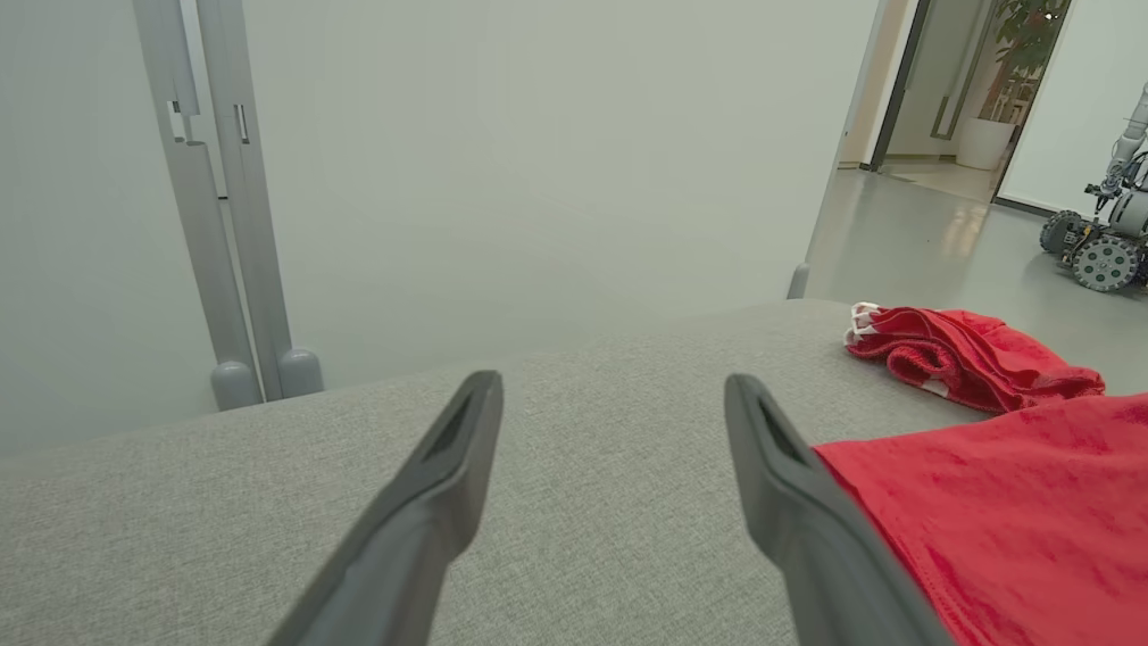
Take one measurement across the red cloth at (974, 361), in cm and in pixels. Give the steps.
Real size: about 6.7 cm
Endpoints: (962, 403), (988, 318)
Size in the image = sqrt((988 - 962)^2 + (403 - 318)^2) = 89 px
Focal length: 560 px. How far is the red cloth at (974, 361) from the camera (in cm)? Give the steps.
Depth = focal length * real size / size in the image = 560 * 6.7 / 89 = 42.2 cm
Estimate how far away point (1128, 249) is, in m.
2.774
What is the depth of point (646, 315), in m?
0.956
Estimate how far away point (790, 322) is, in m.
0.562
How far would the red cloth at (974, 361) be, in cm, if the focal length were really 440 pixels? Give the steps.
Depth = focal length * real size / size in the image = 440 * 6.7 / 89 = 33.1 cm
